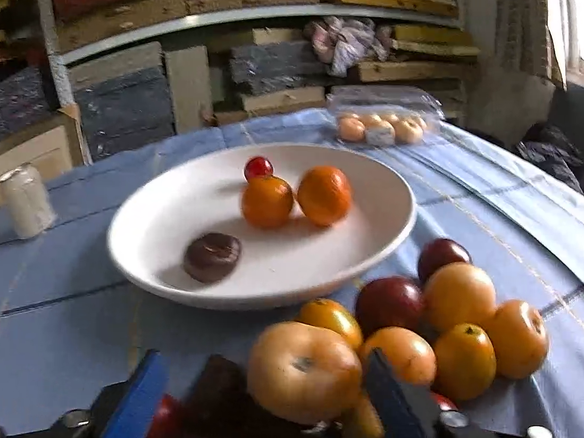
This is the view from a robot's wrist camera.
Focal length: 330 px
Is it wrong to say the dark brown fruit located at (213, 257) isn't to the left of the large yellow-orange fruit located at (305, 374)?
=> Yes.
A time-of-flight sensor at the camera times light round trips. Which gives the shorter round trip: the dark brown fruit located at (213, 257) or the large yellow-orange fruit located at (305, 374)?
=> The large yellow-orange fruit.
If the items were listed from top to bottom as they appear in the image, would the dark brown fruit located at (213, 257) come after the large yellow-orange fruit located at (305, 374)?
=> No.
